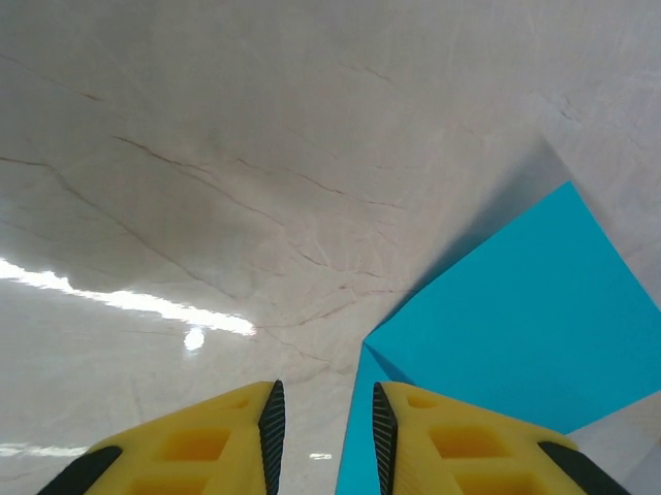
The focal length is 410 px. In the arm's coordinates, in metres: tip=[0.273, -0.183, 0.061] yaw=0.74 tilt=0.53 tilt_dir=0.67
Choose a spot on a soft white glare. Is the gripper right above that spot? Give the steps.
Soft white glare: pixel (122, 299)
Where the gripper would land: (255, 303)
Error right in the picture ≈ -0.035 m
Error up in the picture ≈ 0.013 m
Picture right, in the arm's axes = (cos(yaw), sin(yaw)) = (cos(0.74), sin(0.74)) = (0.738, 0.674)
Picture up, in the arm's axes = (-sin(yaw), cos(yaw)) = (-0.674, 0.738)
Move = error right * picture right + error up * picture up = -0.035 * (0.738, 0.674) + 0.013 * (-0.674, 0.738) = (-0.035, -0.014) m
New position = tip + move = (0.273, -0.183) + (-0.035, -0.014) = (0.238, -0.197) m
Length of the move = sqrt((-0.035)^2 + (-0.014)^2) = 0.038 m
Lined up (within 0.02 m)? 0.038 >= 0.02, so no
